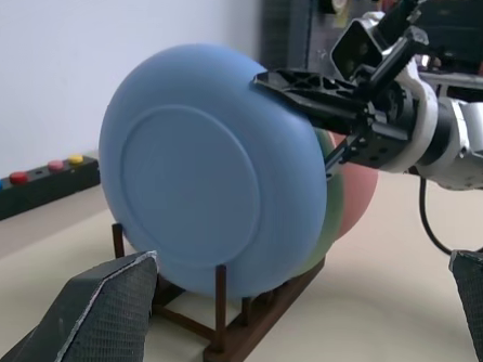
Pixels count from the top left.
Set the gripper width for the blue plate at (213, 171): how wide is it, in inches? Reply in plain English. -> 6.2 inches or so.
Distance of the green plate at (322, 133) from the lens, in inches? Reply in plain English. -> Around 10.7 inches.
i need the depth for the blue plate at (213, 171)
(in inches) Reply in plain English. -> It's 9.8 inches away.
